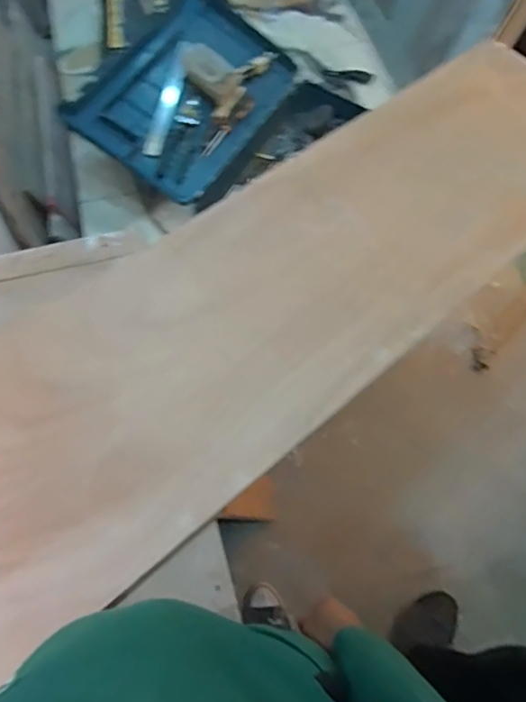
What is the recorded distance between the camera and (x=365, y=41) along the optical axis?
1.373m

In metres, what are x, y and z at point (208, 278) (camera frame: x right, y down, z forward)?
(-0.088, -0.115, 0.841)

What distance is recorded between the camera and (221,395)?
77.7 centimetres

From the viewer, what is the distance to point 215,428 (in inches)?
29.74

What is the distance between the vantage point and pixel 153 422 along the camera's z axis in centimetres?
75.0

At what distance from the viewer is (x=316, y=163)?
93.7 centimetres

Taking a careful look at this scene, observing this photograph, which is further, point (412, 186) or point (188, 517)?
point (412, 186)

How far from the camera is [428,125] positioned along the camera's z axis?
1006mm

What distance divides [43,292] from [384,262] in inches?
21.62

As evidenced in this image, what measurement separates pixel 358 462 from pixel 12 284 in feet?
3.362

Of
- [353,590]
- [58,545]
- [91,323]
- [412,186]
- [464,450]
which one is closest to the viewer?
[58,545]

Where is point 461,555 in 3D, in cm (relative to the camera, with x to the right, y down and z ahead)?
(49.5, 51.1, 141.3)

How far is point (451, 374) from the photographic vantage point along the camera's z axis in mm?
1635

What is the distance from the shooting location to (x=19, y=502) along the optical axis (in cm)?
69.0

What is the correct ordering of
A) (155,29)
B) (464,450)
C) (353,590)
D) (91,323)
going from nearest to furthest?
(91,323) < (155,29) < (353,590) < (464,450)

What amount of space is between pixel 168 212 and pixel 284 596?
0.953 m

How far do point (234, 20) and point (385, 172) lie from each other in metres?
0.568

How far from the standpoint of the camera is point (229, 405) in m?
0.772

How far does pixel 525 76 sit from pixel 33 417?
44.82 inches

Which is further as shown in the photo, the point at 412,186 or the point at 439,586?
the point at 439,586

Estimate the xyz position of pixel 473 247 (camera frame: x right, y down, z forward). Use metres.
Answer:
(0.344, -0.172, 0.900)

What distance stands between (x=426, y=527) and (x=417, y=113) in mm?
1003

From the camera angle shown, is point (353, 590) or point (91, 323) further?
point (353, 590)
